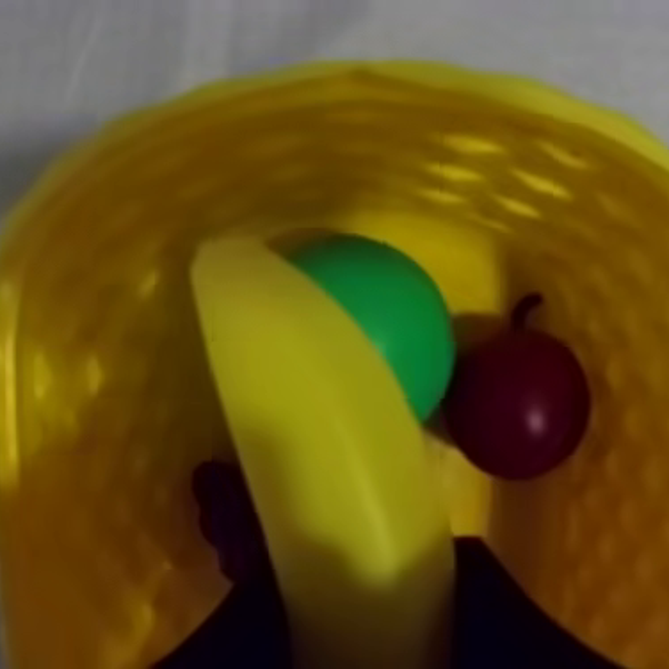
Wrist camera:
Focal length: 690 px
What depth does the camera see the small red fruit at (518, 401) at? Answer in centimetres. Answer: Approx. 21.3 centimetres.
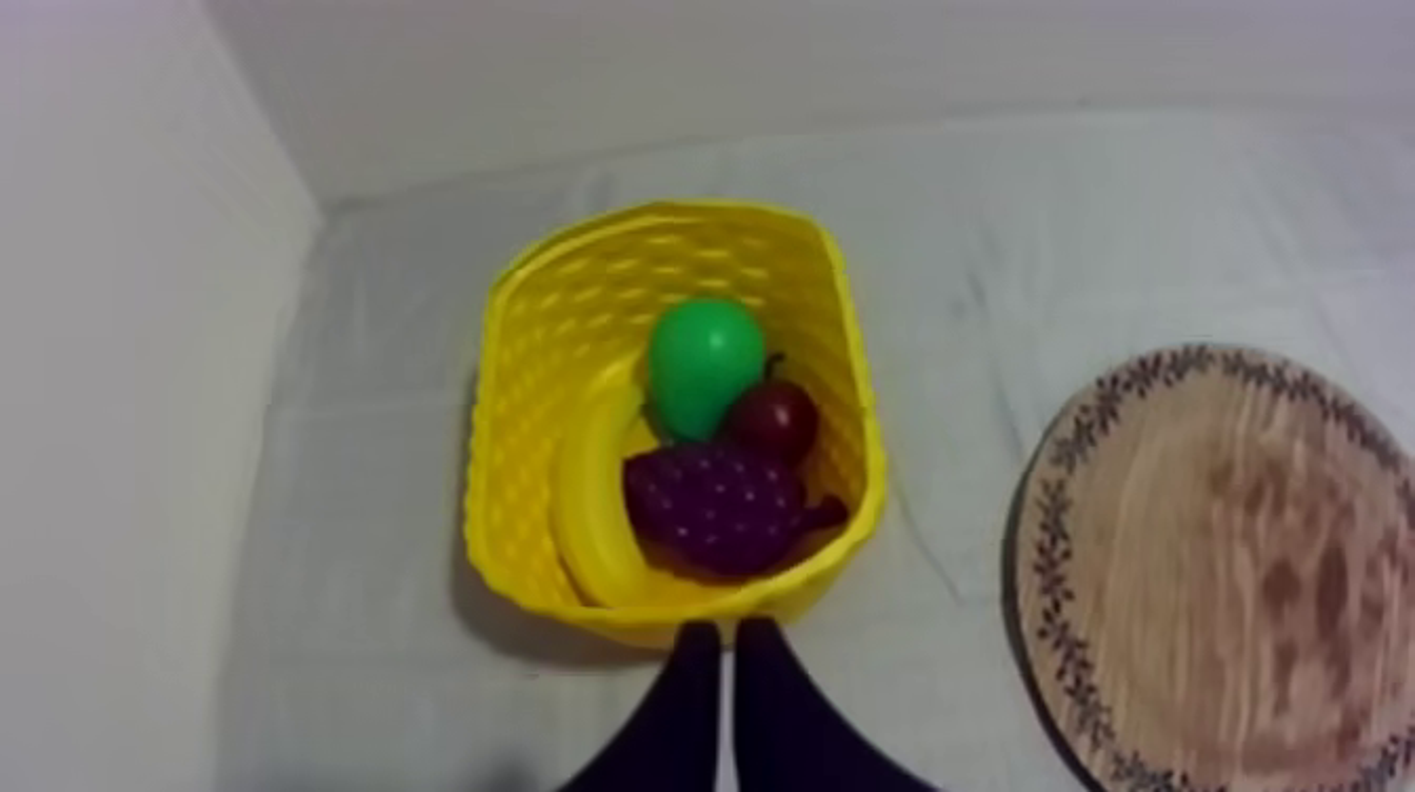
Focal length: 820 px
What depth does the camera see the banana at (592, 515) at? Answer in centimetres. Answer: Approx. 42.6 centimetres.
